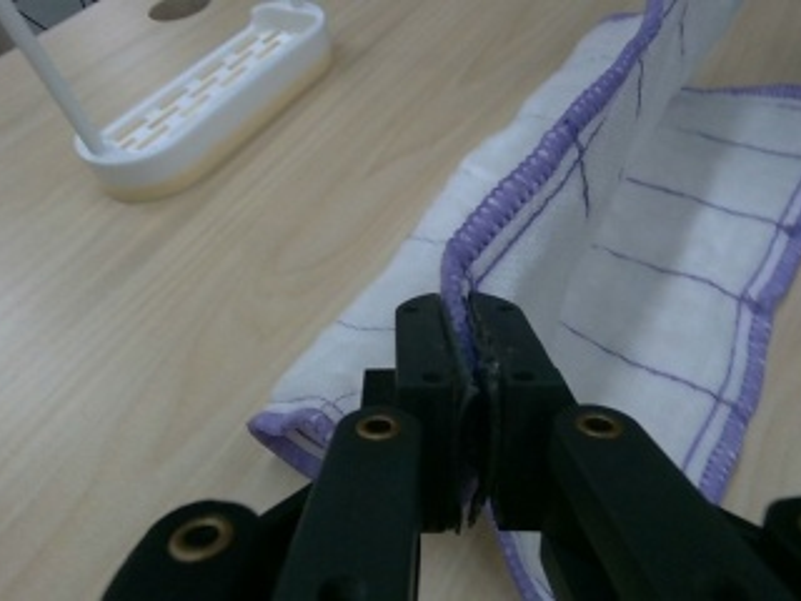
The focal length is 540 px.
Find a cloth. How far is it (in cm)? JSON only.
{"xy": [622, 216], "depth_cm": 22.5}
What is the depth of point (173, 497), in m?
0.174
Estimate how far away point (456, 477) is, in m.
0.079
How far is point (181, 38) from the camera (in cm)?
38.1
